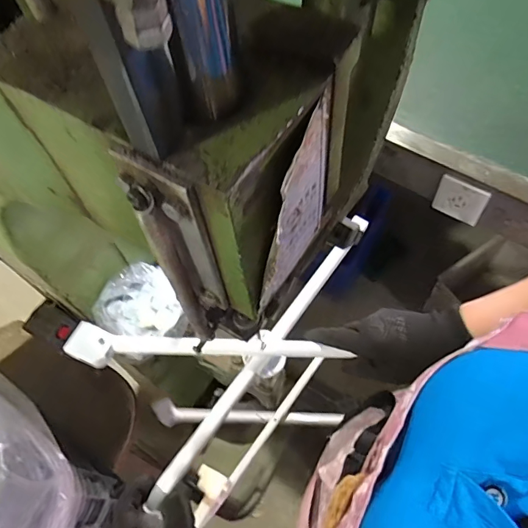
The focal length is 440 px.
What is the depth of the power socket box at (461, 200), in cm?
81.0
